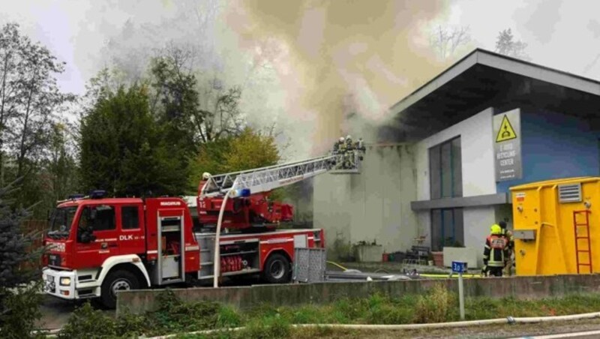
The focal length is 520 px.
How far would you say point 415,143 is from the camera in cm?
2148

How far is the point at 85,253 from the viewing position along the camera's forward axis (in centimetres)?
998

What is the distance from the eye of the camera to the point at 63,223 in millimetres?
10484

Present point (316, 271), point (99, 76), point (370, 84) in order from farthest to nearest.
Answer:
point (99, 76)
point (370, 84)
point (316, 271)

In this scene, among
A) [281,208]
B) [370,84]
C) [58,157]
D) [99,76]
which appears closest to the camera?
[281,208]

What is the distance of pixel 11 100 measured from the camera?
72.7ft

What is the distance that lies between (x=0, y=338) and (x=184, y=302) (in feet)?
8.69

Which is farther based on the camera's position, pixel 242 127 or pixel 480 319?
pixel 242 127

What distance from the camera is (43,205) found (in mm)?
20375

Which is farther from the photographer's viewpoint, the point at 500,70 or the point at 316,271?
the point at 500,70

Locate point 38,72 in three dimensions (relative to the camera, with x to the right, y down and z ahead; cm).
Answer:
(-1139, -423, 2259)

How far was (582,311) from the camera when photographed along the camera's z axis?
7.98 meters

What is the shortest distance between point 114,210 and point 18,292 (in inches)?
194

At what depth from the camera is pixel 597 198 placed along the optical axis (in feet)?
31.1

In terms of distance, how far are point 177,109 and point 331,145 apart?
16.6 metres

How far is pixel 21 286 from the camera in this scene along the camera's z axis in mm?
5727

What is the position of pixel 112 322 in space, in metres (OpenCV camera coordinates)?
(-2.42, 1.96, 6.67)

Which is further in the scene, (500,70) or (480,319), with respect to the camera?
(500,70)

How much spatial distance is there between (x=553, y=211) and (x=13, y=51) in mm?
21724

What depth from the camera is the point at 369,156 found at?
20.9 m

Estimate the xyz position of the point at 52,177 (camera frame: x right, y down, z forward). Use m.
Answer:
(-10.65, 0.34, 22.36)

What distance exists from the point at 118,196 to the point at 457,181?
459 inches

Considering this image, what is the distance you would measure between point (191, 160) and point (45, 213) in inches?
325
